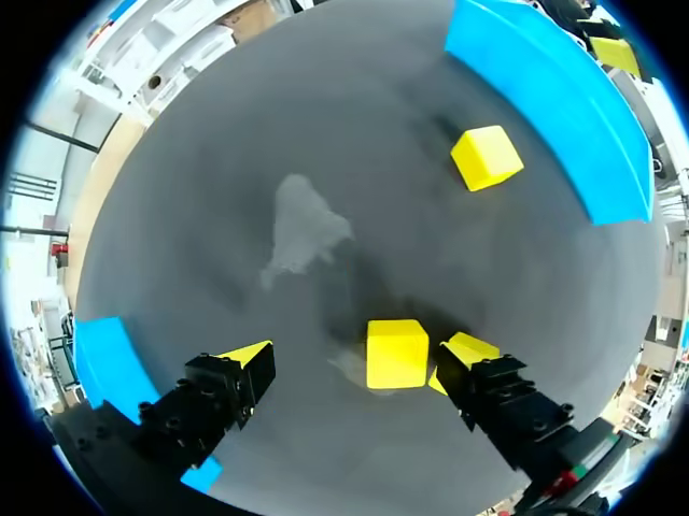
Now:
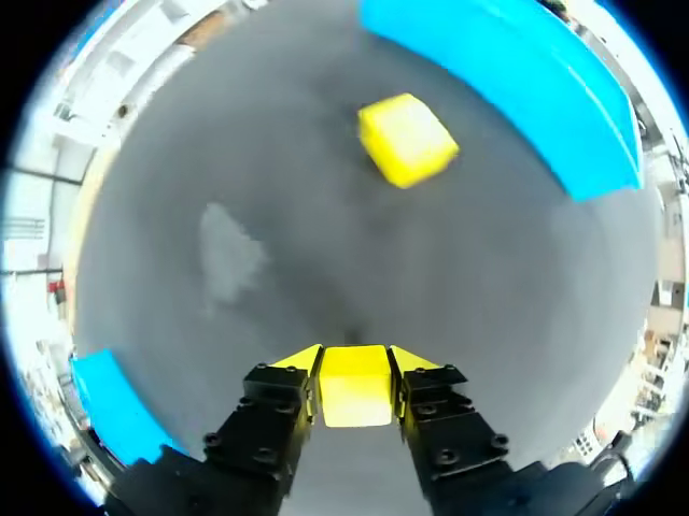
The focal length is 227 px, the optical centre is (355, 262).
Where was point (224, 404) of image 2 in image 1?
hidden
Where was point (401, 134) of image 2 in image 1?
[485, 149]
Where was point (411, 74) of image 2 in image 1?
[479, 97]
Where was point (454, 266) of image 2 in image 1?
[506, 260]
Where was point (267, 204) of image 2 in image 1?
[357, 184]
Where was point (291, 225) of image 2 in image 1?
[380, 205]
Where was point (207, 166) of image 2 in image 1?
[290, 138]
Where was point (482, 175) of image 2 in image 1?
[529, 191]
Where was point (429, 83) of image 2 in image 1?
[492, 107]
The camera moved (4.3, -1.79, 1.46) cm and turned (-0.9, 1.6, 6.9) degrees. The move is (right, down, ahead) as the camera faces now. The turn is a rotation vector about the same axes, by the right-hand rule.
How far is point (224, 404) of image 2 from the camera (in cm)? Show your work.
In image 1: hidden, so can't triangulate
Depth ≈ 12.7 cm
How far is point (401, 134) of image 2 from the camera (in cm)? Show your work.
In image 1: (485, 149)
Lens distortion: too large to triangulate
Depth ≈ 8.9 cm
